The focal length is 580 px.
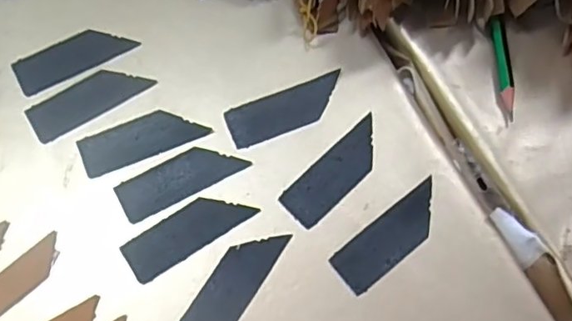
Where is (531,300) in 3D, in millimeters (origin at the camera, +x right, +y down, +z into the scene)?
(116, 66, 274)

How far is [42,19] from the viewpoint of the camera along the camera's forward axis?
0.326m

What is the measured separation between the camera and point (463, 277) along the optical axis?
0.277 meters

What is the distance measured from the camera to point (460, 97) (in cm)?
30.8

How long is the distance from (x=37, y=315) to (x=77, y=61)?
0.443 feet

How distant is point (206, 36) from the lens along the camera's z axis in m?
0.323

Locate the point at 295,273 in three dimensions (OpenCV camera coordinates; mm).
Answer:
(5, 54, 279)

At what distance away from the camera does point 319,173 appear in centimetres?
29.5

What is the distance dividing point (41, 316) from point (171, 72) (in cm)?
13.9

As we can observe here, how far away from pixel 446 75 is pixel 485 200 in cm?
7.0

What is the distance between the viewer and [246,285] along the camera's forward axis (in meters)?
0.276

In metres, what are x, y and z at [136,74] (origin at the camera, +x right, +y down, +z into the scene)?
(-0.081, -0.047, 0.313)

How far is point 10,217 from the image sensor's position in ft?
0.935

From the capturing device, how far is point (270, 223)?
28.7cm

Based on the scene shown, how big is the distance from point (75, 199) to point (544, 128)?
24.2 centimetres

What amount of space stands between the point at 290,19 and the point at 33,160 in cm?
15.7

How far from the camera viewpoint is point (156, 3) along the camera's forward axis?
1.077 ft

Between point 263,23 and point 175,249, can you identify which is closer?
point 175,249

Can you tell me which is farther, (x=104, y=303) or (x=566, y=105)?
(x=566, y=105)

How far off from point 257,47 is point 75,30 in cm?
10.3
